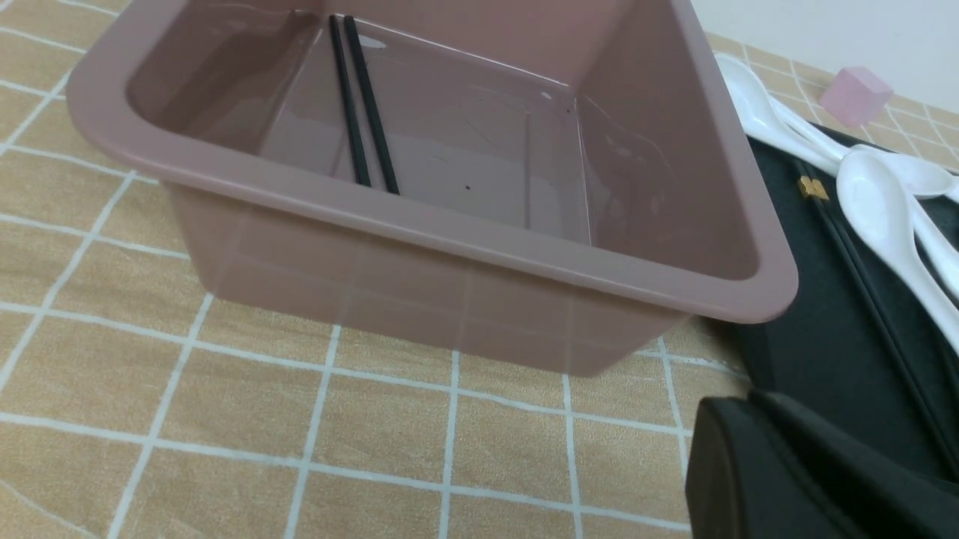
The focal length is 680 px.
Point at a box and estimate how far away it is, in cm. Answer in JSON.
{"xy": [449, 225], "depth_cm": 18.4}
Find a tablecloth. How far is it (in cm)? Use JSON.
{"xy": [247, 419], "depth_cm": 22.4}
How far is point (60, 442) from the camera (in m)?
0.201
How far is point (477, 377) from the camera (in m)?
0.264
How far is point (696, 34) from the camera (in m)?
0.337
